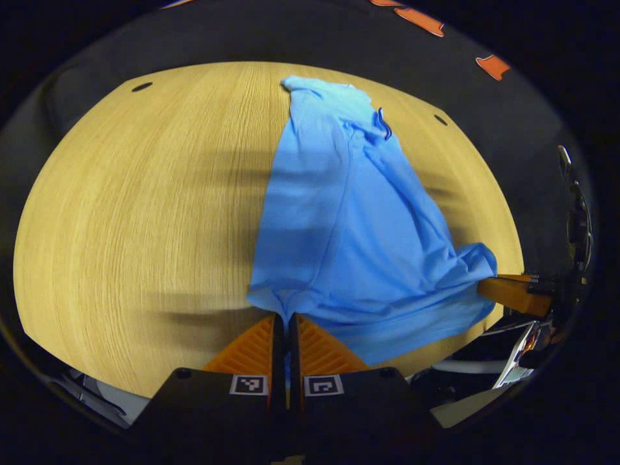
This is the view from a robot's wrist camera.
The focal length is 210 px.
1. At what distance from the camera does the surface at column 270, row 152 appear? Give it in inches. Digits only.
7.3
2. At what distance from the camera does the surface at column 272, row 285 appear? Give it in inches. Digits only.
5.8
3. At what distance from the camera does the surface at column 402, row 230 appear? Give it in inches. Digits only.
7.7
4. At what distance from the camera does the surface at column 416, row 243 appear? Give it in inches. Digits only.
7.7
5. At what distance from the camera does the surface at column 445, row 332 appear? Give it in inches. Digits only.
6.7
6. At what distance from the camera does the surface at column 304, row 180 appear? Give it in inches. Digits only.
7.4
